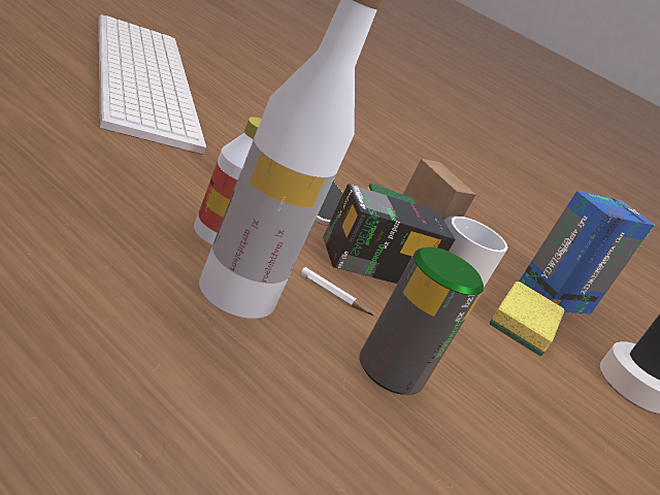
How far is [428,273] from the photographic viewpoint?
1.885 feet

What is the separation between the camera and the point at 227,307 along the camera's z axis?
24.54 inches

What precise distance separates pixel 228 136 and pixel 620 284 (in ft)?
2.151

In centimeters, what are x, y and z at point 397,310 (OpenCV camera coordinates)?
(5.8, 5.4, 59.9)

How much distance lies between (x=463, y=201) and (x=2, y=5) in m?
0.752

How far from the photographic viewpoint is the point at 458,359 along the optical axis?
71.9 cm

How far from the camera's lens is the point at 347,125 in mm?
561

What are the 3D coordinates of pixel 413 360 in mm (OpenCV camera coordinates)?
(71, 97, 603)

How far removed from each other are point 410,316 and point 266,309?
0.444 ft

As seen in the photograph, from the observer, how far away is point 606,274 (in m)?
0.921

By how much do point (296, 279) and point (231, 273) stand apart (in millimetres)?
124

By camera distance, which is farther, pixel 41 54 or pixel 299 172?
pixel 41 54

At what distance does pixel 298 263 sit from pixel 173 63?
0.507 metres

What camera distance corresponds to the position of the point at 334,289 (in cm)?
72.0

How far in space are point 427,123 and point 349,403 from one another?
101.0 centimetres

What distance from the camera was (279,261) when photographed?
607mm

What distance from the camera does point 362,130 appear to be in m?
1.261

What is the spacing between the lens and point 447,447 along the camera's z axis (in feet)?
1.937

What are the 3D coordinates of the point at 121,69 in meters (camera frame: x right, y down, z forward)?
(-0.297, -0.253, 0.990)

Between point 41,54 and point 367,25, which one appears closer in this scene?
point 367,25
